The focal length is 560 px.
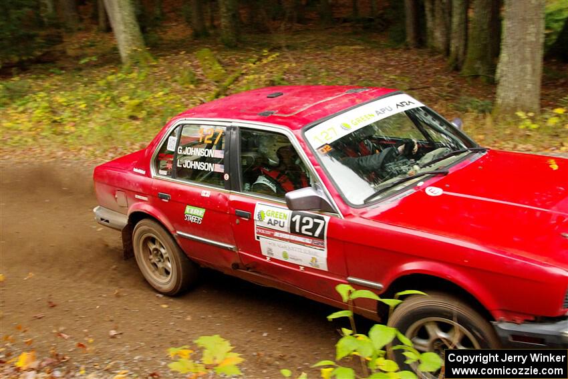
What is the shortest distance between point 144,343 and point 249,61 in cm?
1037

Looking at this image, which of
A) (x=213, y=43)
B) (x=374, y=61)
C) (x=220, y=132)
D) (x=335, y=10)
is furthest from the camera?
(x=335, y=10)

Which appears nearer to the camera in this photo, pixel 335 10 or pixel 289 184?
pixel 289 184

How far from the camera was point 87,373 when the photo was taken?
13.4ft

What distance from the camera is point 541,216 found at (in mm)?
3371

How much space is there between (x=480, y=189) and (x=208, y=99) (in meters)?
8.65

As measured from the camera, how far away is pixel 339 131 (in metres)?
4.22

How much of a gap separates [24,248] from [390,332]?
5.52m

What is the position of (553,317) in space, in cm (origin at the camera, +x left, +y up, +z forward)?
(-146, -69, 300)

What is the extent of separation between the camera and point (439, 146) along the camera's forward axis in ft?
15.0

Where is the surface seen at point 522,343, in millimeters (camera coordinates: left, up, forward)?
(-1307, -847, 3055)

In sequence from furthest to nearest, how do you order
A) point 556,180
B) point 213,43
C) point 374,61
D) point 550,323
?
point 213,43, point 374,61, point 556,180, point 550,323

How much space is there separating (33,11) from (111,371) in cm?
1231

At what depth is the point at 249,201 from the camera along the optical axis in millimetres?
4340

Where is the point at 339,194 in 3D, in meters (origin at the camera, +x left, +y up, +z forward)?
(-0.39, -0.03, 3.86)

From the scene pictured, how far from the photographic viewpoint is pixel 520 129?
827 cm

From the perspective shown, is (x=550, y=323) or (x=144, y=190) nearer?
(x=550, y=323)

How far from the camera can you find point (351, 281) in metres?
3.82

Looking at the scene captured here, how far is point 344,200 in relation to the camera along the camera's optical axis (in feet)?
12.6

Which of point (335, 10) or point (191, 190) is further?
point (335, 10)

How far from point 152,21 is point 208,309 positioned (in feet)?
48.3

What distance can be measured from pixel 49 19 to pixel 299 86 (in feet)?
37.6

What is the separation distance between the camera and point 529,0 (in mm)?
8359
